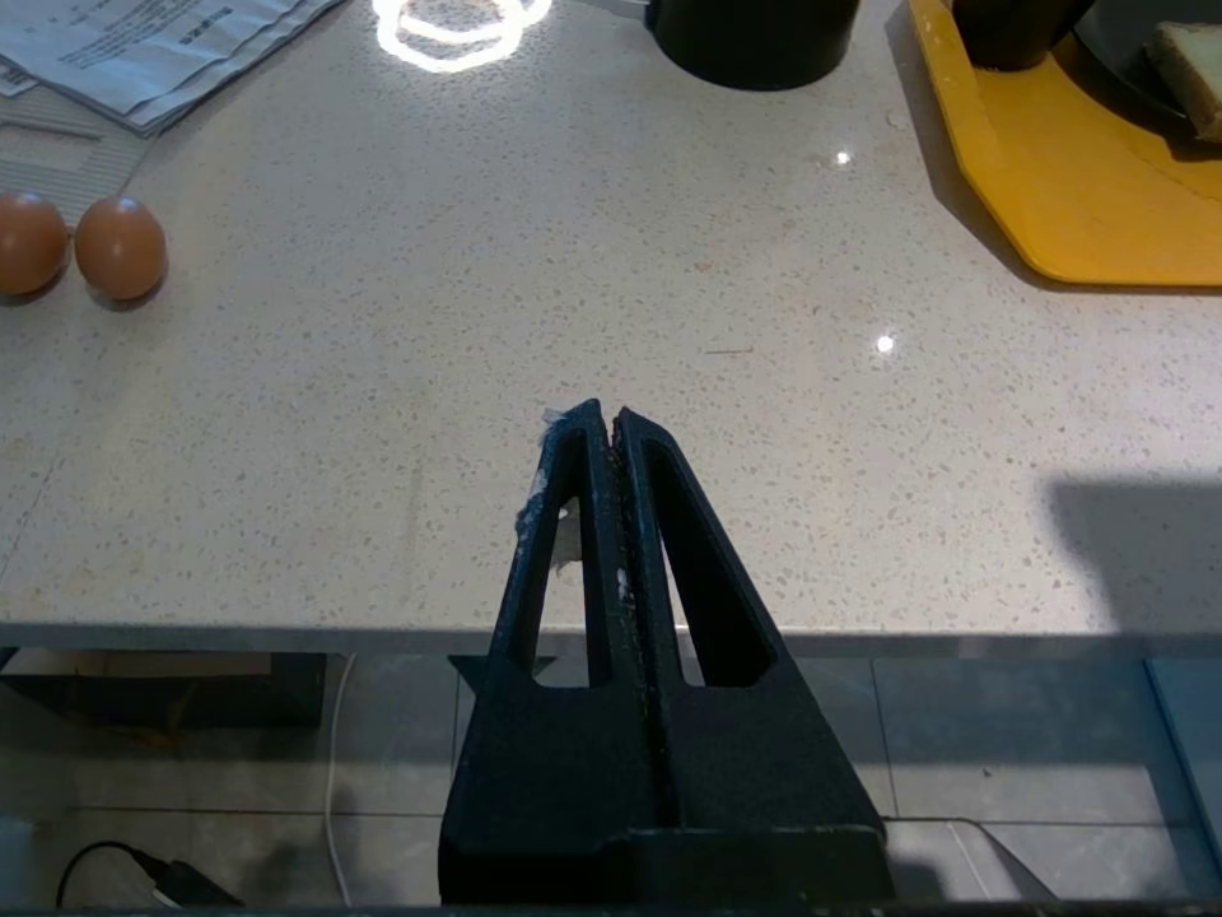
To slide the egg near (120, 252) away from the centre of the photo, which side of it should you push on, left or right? Right.
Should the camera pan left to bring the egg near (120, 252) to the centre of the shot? Yes.
